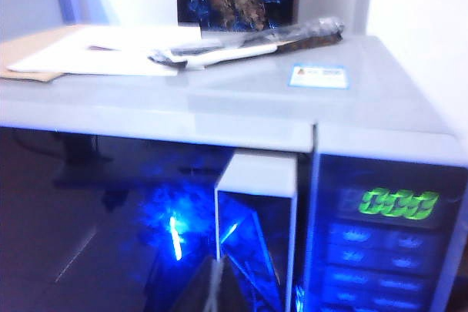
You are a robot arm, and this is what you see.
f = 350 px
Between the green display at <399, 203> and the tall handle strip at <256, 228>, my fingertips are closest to the tall handle strip.
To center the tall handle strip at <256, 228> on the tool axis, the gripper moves 0.4 inches right and 1.7 inches down.
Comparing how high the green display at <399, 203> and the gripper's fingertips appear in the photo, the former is higher.
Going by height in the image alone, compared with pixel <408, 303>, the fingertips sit higher.
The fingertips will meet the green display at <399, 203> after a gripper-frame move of 3.3 inches right, 1.8 inches down and 2.8 inches forward.
